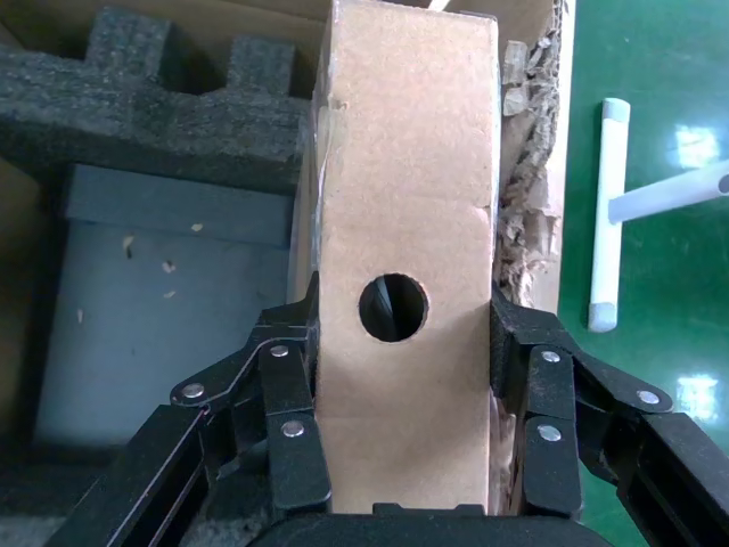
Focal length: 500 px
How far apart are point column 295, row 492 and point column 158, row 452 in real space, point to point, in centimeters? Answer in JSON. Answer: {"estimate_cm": 2.7}
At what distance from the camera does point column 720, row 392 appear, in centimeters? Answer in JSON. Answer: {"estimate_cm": 120.7}
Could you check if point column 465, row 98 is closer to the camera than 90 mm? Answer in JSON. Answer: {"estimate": false}
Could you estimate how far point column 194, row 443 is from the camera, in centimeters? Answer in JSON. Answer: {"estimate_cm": 9.5}
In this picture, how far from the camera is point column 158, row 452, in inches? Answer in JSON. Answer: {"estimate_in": 3.5}
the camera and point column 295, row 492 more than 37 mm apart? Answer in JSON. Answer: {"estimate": true}
